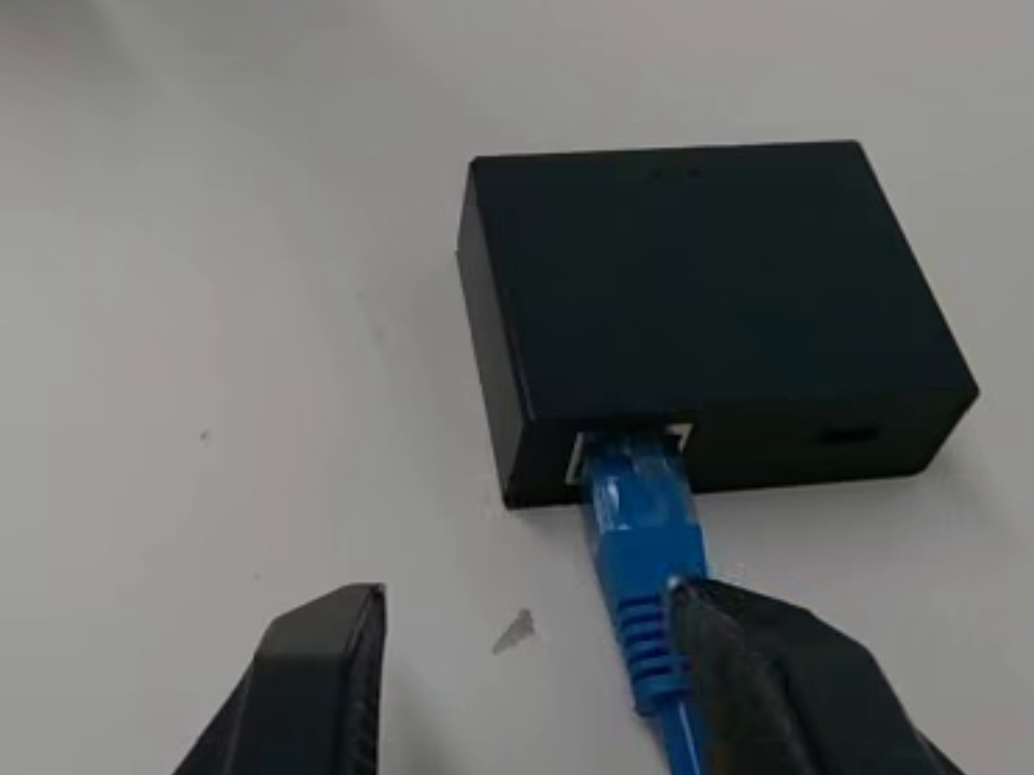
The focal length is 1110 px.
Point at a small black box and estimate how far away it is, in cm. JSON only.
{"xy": [726, 296], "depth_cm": 12.9}
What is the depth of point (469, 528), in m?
0.132
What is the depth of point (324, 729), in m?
0.071
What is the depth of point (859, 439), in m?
0.131
